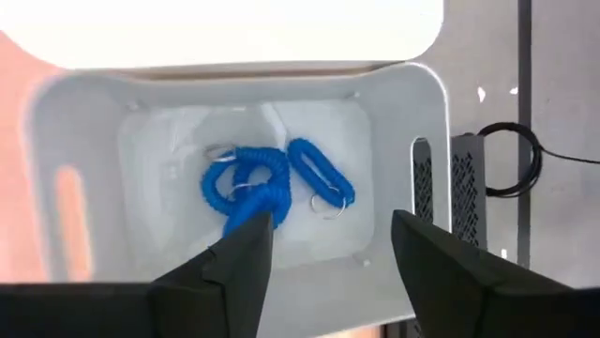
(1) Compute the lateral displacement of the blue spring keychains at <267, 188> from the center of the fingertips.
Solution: 0.032m left to line up with the blue spring keychains at <267, 188>.
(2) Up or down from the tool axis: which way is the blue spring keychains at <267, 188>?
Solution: In gripper coordinates, the vertical direction toward the blue spring keychains at <267, 188> is down.
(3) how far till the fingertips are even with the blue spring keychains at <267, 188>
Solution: Looks like 0.079m.
